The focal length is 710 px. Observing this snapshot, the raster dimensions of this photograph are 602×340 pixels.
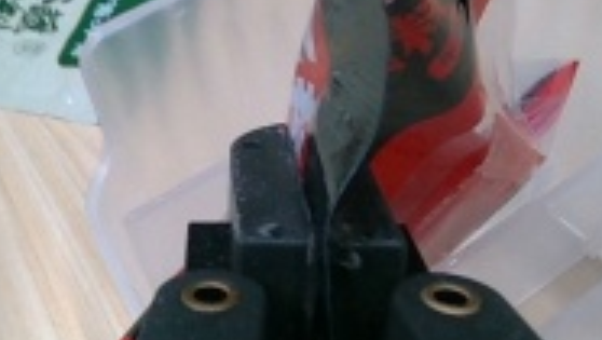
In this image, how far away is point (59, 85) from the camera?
0.31 metres

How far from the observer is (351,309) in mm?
77

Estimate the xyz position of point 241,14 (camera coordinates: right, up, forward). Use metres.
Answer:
(-0.018, 0.047, 0.211)

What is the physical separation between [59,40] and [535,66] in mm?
216

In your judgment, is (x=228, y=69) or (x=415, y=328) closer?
(x=415, y=328)

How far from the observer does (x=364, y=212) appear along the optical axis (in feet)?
0.28

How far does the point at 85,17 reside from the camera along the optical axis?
1.077 ft

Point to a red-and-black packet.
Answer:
(399, 24)

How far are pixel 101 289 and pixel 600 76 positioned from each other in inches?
6.70

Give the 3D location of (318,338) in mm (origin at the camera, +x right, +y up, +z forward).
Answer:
(2, -19, 80)

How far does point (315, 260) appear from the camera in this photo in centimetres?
7.9

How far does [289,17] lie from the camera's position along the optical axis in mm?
221

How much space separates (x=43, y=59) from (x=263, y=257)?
0.28 m

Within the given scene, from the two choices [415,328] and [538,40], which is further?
[538,40]

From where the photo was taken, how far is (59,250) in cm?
25.5

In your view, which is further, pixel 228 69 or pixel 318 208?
pixel 228 69

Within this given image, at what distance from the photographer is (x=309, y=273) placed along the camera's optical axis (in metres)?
0.08

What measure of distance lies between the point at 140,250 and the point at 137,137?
0.04 meters
